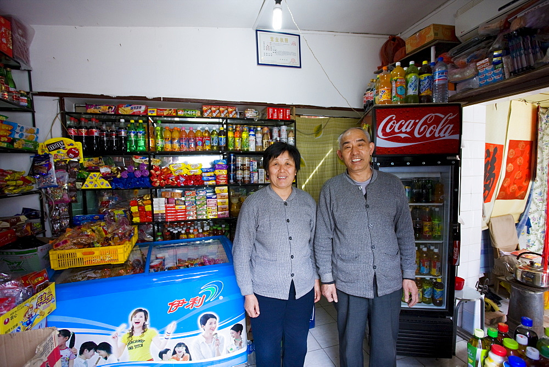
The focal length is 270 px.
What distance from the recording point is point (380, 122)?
2.29m

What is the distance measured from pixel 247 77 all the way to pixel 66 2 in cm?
182

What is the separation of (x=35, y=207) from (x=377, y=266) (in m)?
3.40

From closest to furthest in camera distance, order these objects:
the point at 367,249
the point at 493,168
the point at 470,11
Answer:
the point at 367,249 < the point at 470,11 < the point at 493,168

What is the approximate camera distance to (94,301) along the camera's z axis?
5.64 ft

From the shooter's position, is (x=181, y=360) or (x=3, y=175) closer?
(x=181, y=360)

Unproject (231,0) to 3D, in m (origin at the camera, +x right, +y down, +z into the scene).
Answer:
(-0.41, -1.77, 2.62)

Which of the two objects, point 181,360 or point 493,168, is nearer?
point 181,360

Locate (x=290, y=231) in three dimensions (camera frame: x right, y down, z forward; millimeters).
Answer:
(101, 295, 1688)

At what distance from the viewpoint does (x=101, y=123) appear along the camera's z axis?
316 cm

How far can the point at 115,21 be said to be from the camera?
9.44ft

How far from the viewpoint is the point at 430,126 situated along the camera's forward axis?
226 cm

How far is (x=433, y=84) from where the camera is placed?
243 cm

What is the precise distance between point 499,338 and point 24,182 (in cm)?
384

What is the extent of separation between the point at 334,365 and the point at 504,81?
101 inches

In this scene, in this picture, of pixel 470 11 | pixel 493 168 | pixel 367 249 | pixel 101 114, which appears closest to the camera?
pixel 367 249

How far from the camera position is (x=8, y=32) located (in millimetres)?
2484

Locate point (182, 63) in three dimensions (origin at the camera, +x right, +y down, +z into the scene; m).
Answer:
(-1.07, -1.39, 3.15)

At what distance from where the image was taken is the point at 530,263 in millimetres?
2938

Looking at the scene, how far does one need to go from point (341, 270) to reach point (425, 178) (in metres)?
1.47

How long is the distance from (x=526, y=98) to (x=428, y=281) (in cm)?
288

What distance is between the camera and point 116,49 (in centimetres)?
300

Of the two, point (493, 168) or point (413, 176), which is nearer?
point (413, 176)
